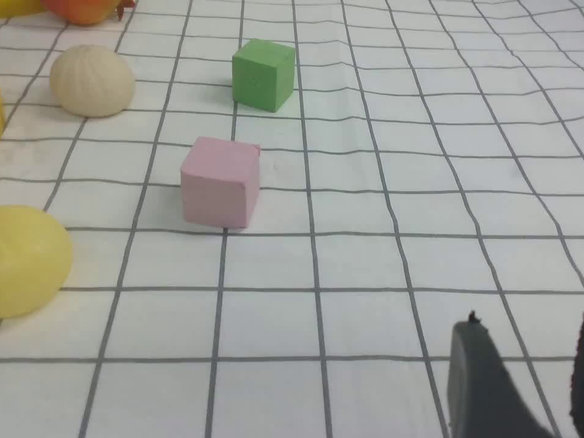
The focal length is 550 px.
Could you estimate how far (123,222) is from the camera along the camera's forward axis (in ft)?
0.999

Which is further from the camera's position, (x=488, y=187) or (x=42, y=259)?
(x=488, y=187)

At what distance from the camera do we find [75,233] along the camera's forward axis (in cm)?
29.7

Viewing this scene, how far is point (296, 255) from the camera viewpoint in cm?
29.1

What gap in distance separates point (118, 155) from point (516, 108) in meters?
0.279

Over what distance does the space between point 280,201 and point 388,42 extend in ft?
0.745

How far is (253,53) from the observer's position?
37.8 cm

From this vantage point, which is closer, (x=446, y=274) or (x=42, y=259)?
(x=42, y=259)

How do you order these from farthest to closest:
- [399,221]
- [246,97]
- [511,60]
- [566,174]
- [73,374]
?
[511,60]
[246,97]
[566,174]
[399,221]
[73,374]

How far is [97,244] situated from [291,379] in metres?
0.128

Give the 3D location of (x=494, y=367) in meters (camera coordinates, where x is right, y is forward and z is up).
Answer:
(0.033, 0.090, -0.025)

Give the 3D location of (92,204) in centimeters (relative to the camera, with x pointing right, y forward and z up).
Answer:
(-11.1, 31.4, 0.8)

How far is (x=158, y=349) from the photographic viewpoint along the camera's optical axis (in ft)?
0.810

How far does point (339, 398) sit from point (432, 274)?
0.087 m

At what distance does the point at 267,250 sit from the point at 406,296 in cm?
7.6

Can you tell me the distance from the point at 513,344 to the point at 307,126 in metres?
0.199

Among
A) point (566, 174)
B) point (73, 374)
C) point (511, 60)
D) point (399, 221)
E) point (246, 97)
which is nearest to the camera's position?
point (73, 374)

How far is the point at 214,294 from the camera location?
27.0cm

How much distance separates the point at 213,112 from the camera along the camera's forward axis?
0.389 meters

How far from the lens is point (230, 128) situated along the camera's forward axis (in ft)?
1.231

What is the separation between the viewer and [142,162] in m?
0.344

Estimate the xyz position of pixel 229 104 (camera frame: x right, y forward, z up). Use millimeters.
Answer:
(-45, 398, 82)

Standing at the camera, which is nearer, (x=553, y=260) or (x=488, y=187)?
(x=553, y=260)
